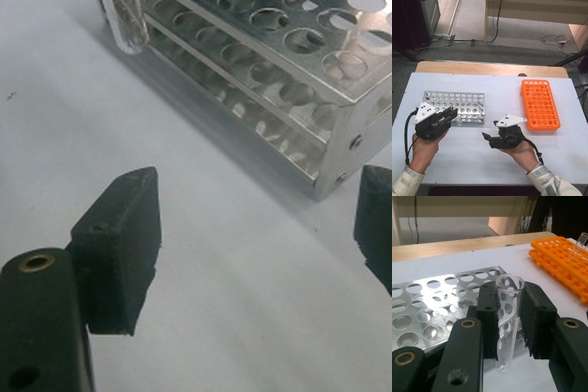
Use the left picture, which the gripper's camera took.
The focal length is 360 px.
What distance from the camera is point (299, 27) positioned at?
16.2cm

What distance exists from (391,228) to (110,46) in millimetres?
272

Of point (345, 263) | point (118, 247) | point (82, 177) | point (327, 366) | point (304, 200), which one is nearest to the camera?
point (118, 247)

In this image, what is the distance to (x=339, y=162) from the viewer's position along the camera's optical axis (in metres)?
0.172

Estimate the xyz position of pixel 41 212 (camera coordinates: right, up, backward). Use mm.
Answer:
(-87, -10, -211)

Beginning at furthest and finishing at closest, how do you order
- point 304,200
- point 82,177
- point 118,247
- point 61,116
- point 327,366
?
1. point 61,116
2. point 82,177
3. point 304,200
4. point 327,366
5. point 118,247

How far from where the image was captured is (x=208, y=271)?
181 mm

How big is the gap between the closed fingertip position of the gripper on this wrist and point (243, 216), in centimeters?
8.5

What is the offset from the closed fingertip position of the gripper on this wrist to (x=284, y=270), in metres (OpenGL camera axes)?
(0.025, -0.031, -0.066)

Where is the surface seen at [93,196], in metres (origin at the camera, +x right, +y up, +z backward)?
(-0.059, 0.000, -0.214)

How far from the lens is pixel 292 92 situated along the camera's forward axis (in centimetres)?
18.2

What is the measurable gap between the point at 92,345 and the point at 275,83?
0.158 m

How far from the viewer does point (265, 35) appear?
16.2cm

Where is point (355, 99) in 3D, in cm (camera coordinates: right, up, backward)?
(6.3, 3.9, -13.4)

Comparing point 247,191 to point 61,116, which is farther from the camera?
point 61,116

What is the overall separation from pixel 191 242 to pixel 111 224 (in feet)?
0.384

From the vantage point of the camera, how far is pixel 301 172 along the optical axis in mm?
193

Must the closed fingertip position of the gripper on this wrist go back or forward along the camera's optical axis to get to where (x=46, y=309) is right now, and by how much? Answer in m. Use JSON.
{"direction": "back", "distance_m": 0.049}

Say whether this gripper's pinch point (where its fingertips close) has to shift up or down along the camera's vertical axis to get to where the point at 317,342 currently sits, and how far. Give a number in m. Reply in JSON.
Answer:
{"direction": "down", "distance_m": 0.060}

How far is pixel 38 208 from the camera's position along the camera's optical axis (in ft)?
0.699

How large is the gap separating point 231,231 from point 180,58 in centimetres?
12.4

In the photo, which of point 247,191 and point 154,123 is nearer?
point 247,191

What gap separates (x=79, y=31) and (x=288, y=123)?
219 mm

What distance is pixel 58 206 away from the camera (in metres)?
0.213

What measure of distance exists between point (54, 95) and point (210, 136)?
121 mm

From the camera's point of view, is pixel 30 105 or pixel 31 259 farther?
pixel 30 105

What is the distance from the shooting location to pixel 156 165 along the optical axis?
0.222 m
